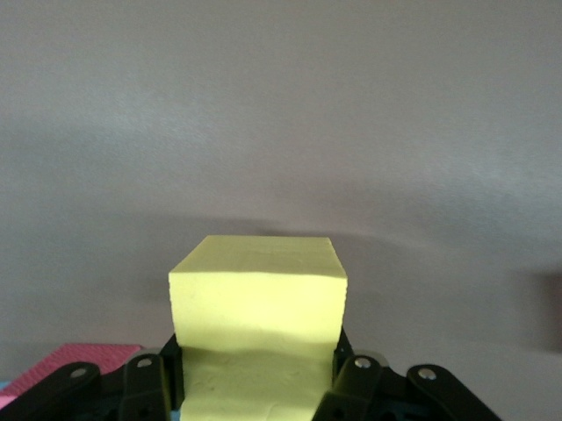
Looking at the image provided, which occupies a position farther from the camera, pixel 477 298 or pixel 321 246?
pixel 477 298

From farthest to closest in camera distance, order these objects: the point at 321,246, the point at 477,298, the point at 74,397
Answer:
the point at 477,298 → the point at 321,246 → the point at 74,397

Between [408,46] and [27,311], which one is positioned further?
[27,311]

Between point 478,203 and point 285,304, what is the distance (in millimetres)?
169

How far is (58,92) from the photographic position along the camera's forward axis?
8.88 inches

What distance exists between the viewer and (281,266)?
5.00 inches

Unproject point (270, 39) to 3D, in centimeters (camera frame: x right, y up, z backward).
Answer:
(-0.8, 11.1, -21.5)

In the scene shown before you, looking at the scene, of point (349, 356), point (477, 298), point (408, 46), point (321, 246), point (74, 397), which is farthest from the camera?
point (477, 298)

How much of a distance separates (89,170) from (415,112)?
0.221m

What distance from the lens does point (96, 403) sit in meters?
0.102

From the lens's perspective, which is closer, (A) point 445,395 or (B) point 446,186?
(A) point 445,395

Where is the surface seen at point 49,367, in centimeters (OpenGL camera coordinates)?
(-15.2, -9.9, -21.9)

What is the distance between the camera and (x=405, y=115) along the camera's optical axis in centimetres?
21.8

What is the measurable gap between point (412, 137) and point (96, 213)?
22.0 centimetres

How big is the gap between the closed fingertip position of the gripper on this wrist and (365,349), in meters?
0.108

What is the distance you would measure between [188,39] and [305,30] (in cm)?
7.5

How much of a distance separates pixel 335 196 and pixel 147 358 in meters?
0.151

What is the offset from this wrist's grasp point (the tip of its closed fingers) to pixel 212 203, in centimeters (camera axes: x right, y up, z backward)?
(-3.8, 6.9, -6.7)

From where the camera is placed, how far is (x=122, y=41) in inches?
8.63

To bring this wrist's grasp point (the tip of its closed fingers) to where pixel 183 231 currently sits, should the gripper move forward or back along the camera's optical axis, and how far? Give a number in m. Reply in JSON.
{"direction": "forward", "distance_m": 0.071}

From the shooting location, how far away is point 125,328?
247 mm

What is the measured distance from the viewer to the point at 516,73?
0.693ft

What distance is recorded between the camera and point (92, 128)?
0.228 m

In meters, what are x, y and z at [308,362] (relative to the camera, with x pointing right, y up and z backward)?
(0.009, -0.054, -0.124)

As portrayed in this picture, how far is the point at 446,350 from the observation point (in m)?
0.238

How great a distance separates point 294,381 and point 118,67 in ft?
0.713

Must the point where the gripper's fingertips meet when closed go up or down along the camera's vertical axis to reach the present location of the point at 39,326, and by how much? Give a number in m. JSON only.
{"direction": "down", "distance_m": 0.021}
